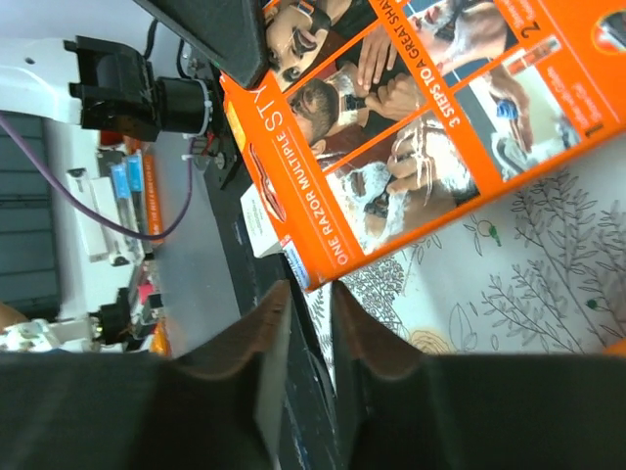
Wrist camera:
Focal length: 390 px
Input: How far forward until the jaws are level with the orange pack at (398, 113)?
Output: ~2.1 cm
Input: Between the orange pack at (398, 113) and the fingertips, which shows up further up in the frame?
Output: the orange pack at (398, 113)
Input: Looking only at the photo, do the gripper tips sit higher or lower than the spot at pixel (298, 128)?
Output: lower
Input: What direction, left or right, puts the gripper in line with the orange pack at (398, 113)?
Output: right
